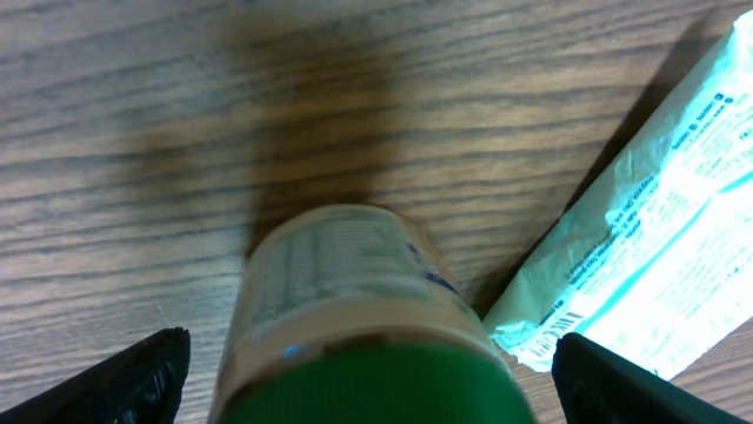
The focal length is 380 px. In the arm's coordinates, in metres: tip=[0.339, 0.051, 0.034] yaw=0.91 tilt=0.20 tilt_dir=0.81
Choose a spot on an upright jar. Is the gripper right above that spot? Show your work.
Upright jar: pixel (341, 293)
Where the gripper would land: (351, 264)
Offset right in the image ≈ -0.008 m
Offset up in the image ≈ 0.023 m (as if seen from straight overhead; perspective puts the point's pixel below the landing spot)
Image right, in the arm's axes = (cos(yaw), sin(yaw)) = (cos(0.91), sin(0.91)) = (0.614, 0.790)
Image up, in the arm's axes = (-sin(yaw), cos(yaw)) = (-0.790, 0.614)
Move = offset right * image right + offset up * image up = -0.008 * (0.614, 0.790) + 0.023 * (-0.790, 0.614) = (-0.023, 0.008) m
New position = tip + move = (0.339, 0.051) + (-0.023, 0.008) = (0.316, 0.059) m
Length of the move = sqrt((-0.023)^2 + 0.008^2) = 0.024 m
Lined up (within 0.02 m)? 0.024 >= 0.02, so no
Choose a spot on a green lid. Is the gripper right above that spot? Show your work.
Green lid: pixel (366, 395)
Where the gripper would land: (351, 264)
Offset right in the image ≈ -0.007 m (as if seen from straight overhead; perspective puts the point's pixel right of the landing spot)
Offset up in the image ≈ 0.022 m (as if seen from straight overhead; perspective puts the point's pixel below the landing spot)
Image right, in the arm's axes = (cos(yaw), sin(yaw)) = (cos(0.91), sin(0.91)) = (0.614, 0.790)
Image up, in the arm's axes = (-sin(yaw), cos(yaw)) = (-0.790, 0.614)
Move = offset right * image right + offset up * image up = -0.007 * (0.614, 0.790) + 0.022 * (-0.790, 0.614) = (-0.022, 0.008) m
New position = tip + move = (0.339, 0.051) + (-0.022, 0.008) = (0.317, 0.059) m
Length of the move = sqrt((-0.022)^2 + 0.008^2) = 0.023 m
Lined up (within 0.02 m)? 0.023 >= 0.02, so no
